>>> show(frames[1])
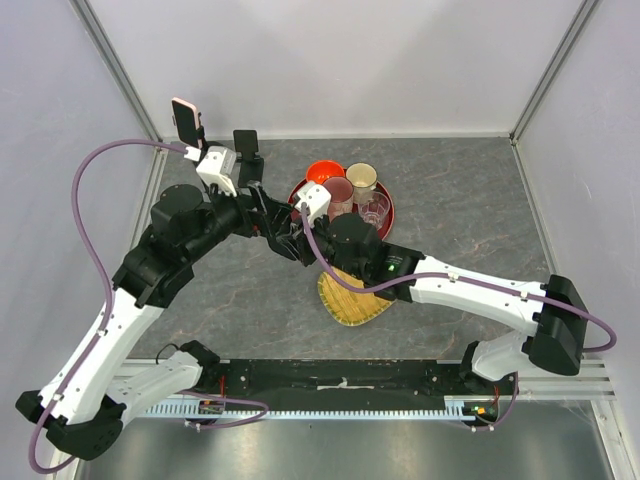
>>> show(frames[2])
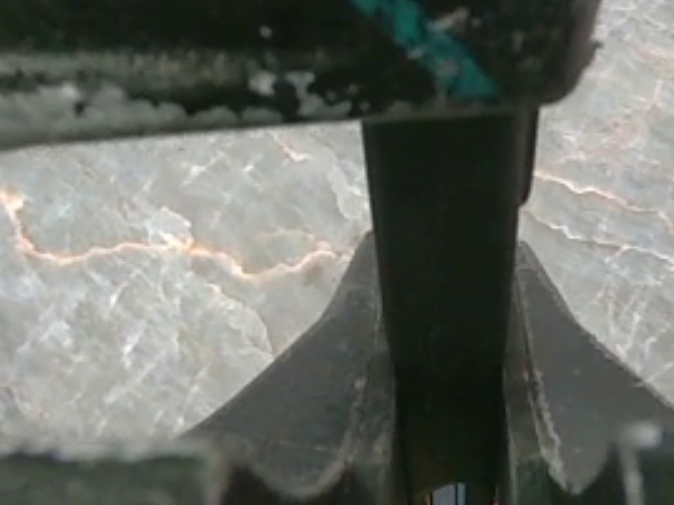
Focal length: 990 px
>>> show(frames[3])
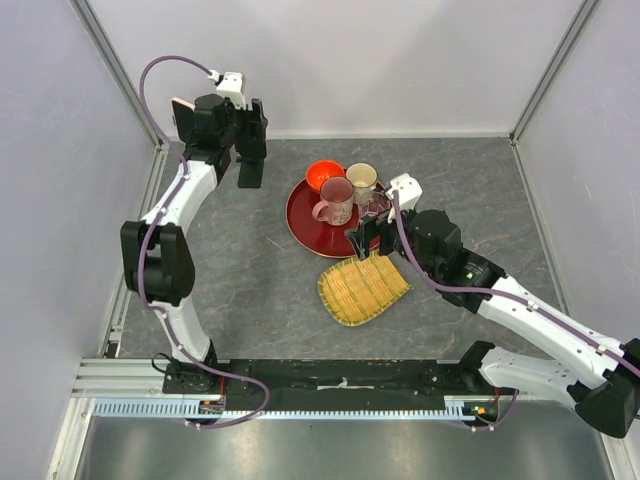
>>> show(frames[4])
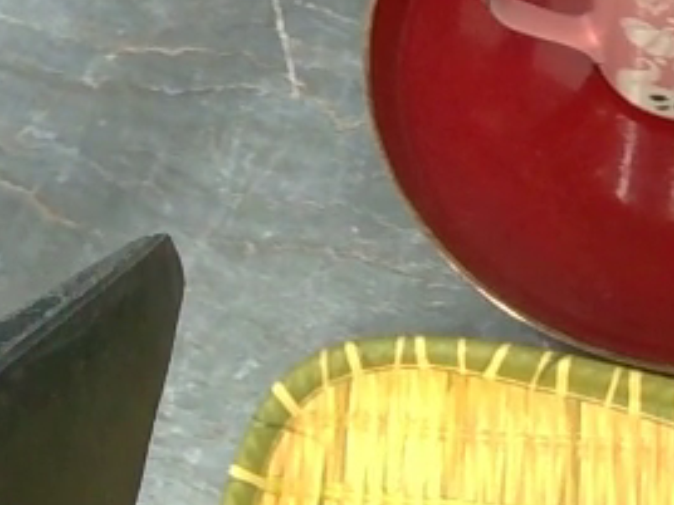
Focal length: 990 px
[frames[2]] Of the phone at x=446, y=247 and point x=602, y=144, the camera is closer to the phone at x=446, y=247.
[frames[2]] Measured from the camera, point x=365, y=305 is 11.6 centimeters away.
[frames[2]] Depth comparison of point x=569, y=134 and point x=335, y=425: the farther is point x=569, y=134.
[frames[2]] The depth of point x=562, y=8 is 4.5 centimeters.
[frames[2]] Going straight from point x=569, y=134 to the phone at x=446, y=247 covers 38.0 centimeters.
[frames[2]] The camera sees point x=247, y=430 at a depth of 8.3 centimeters.
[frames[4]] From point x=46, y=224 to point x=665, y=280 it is 28.2 centimeters.
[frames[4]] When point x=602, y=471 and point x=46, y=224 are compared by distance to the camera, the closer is point x=602, y=471.
